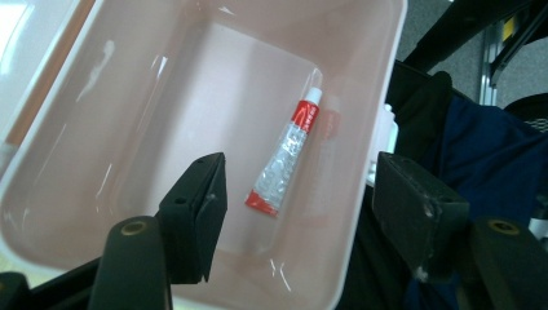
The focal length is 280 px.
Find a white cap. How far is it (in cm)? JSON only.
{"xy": [313, 97], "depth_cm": 27.1}
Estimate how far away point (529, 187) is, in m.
0.326
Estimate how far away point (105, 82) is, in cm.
17.7
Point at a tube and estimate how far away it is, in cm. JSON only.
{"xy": [265, 196], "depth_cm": 25.6}
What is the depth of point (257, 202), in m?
0.255
